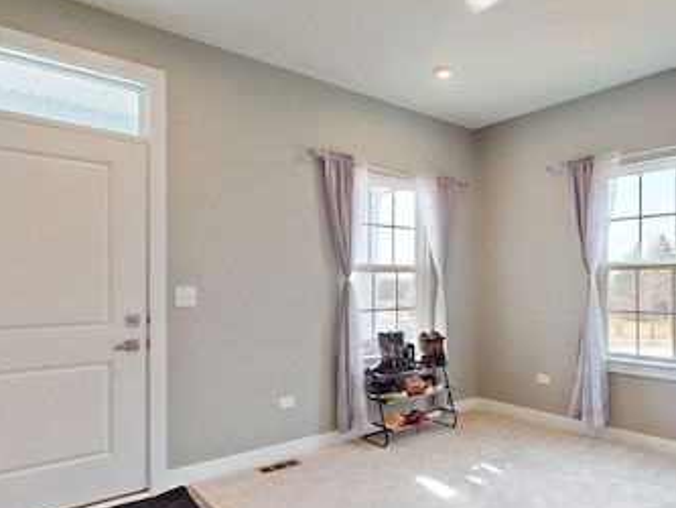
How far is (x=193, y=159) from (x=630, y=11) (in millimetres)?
2684

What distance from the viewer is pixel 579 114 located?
12.9 feet

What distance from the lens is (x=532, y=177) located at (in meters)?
4.31

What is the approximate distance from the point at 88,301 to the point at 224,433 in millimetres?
1142

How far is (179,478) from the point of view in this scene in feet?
10.4

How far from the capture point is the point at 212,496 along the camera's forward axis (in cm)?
296

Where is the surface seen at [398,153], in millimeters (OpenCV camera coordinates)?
(548, -839, 4293)

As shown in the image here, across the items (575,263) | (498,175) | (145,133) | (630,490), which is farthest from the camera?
(498,175)

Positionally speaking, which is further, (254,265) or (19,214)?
(254,265)

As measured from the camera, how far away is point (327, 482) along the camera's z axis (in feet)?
10.0

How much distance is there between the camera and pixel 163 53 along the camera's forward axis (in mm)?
3302

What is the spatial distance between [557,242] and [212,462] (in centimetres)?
309

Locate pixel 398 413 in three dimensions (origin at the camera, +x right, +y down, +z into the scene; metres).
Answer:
(0.55, 1.37, 4.24)

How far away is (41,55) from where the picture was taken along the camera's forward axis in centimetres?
296

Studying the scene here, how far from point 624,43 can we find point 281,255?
2627 millimetres

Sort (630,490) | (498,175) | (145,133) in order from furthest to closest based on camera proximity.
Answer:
(498,175) > (145,133) > (630,490)

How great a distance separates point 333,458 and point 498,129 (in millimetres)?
3248

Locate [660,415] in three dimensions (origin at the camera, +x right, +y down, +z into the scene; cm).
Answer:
(232, 116, 326)

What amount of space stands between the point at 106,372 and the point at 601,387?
10.9 feet

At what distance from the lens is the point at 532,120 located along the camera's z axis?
4327 millimetres

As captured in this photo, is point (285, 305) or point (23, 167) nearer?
point (23, 167)

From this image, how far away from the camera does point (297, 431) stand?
363cm

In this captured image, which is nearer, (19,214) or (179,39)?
(19,214)
